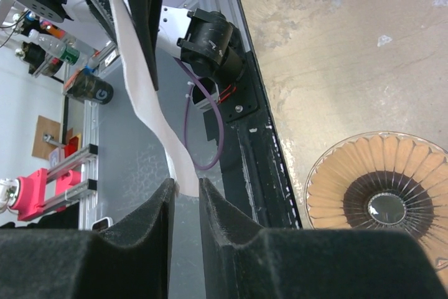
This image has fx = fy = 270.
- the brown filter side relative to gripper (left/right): right
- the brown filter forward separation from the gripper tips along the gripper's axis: 40 mm
